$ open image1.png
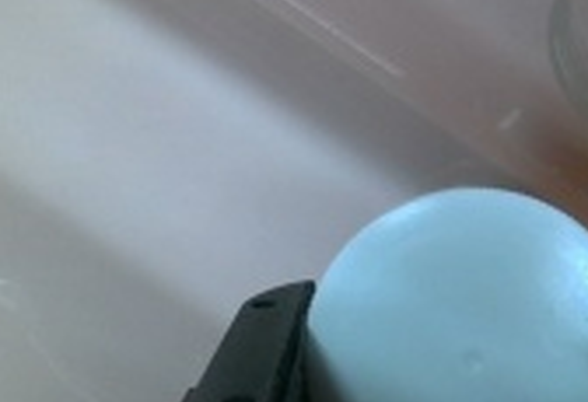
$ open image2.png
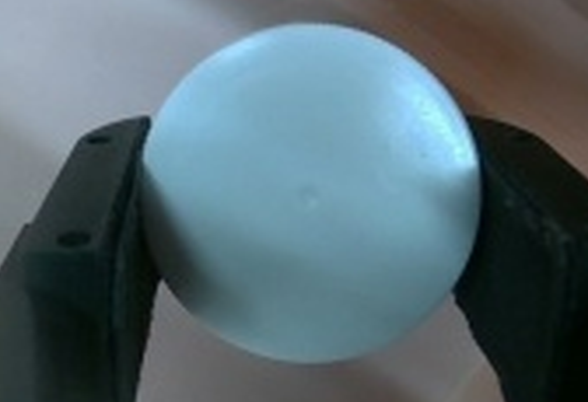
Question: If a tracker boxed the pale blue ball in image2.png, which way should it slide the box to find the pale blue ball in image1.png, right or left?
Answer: right

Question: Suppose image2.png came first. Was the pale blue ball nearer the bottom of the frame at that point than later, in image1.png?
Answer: no

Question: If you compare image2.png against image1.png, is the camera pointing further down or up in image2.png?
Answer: down

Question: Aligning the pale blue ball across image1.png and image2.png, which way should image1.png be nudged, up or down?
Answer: up

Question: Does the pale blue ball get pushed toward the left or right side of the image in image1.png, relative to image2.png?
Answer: right

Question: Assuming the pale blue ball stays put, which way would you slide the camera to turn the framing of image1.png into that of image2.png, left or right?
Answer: right

